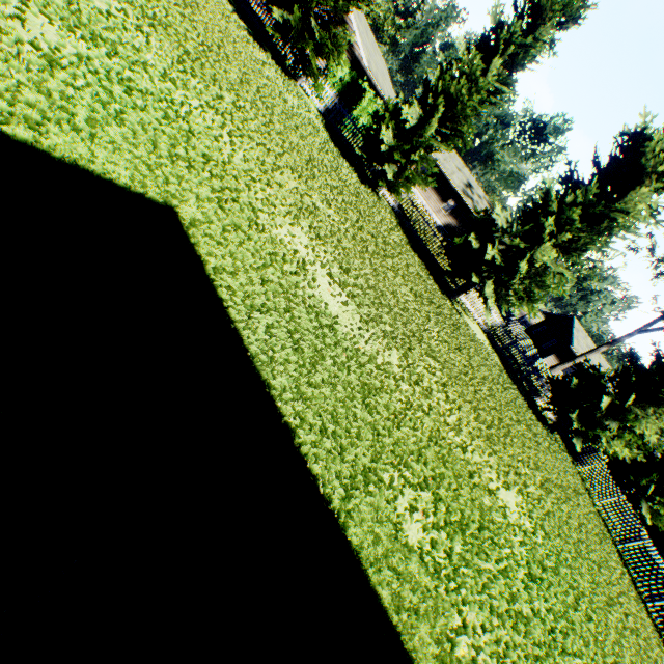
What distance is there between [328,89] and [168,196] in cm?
1783

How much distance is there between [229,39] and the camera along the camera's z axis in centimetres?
1155

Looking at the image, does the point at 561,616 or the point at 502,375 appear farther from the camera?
the point at 502,375

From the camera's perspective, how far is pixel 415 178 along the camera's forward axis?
54.4ft

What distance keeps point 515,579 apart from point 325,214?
8.80 metres

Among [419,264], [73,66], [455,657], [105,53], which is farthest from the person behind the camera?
[419,264]

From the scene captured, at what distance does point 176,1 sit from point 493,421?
1522 cm

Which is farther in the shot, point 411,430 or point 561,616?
point 561,616

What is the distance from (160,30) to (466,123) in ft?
41.2

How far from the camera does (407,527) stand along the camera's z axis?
431cm

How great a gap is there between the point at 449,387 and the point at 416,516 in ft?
15.9

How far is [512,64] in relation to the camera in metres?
13.5

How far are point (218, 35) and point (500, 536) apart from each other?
15.5 m

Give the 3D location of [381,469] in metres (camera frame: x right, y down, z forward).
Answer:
(0.67, 1.87, 4.51)

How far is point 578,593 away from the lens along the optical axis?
7699 mm

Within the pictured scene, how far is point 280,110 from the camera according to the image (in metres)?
11.5

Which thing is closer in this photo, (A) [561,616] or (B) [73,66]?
(B) [73,66]

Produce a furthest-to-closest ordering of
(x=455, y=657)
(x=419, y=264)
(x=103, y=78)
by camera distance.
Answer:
(x=419, y=264)
(x=103, y=78)
(x=455, y=657)

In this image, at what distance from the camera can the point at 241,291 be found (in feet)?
13.9

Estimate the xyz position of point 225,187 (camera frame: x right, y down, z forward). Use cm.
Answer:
(-177, -241, 554)

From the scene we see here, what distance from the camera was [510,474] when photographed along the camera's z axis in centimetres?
873

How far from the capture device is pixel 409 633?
3328 mm

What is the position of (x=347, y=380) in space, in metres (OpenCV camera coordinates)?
(0.23, 0.74, 5.11)
